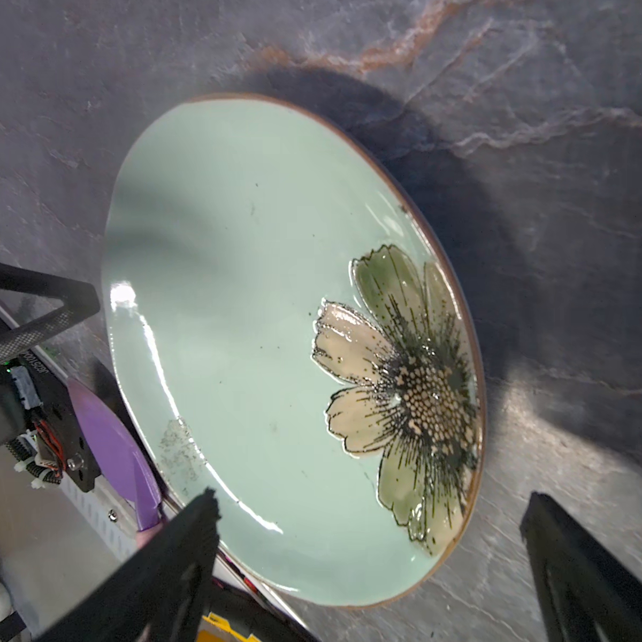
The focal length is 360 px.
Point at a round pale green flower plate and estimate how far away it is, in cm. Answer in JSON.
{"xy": [292, 337], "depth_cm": 15.1}
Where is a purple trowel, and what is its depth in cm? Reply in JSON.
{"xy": [128, 473], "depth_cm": 26.0}
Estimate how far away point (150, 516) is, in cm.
25.9
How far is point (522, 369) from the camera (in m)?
0.118
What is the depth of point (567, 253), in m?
0.105
